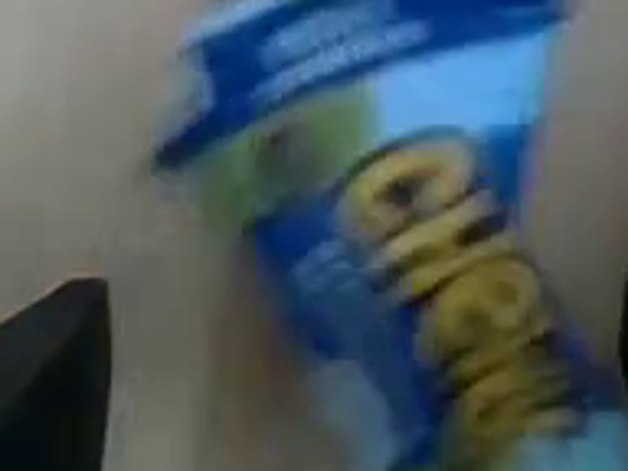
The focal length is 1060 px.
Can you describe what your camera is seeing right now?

The view is very blurry, with a mostly blue package tilted across the middle and right. It has large yellow lettering, a green patch and some light blue areas. The background is a plain greyish beige, and dark gripper parts show at the left and right edges.

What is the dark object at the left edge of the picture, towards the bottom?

One of your gripper's fingers

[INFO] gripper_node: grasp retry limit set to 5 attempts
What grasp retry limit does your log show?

The log shows a grasp retry limit of 5 attempts.

Say whether point 276,394 is located less than 6.1 cm from the camera that shot this.

no

Please tell me the depth of the point located at 403,292 as seen from the camera. Round it. Use a full sentence.

The distance from the camera to the point located at 403,292 is 10 cm.

